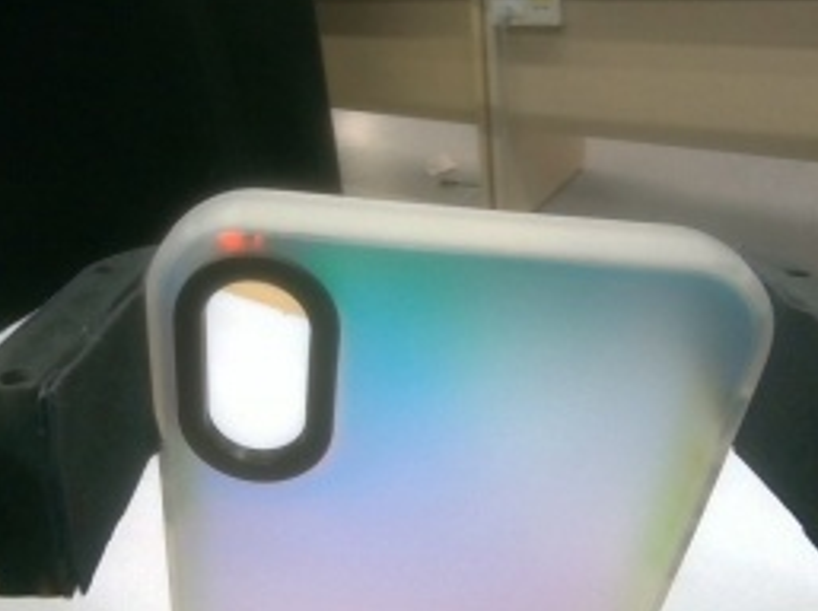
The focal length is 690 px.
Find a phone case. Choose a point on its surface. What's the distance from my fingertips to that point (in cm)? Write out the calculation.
Where the fingertips would meet: at (430, 277), depth ≈ 11.2 cm
Phone case: at (542, 345), depth ≈ 7.8 cm
Forward = object depth - fingertip depth = 7.8 - 11.2 = -3.4 cm
Right of the fingertips ≈ 1.0 cm
Down from the fingertips ≈ 0.6 cm
Straight-line distance = sqrt(forward^2 + right^2 + down^2) = sqrt((-3.4)^2 + 1.0^2 + 0.6^2) = 3.6 cm
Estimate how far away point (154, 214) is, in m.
1.54
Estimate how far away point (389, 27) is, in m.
1.82
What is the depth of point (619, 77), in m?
1.55
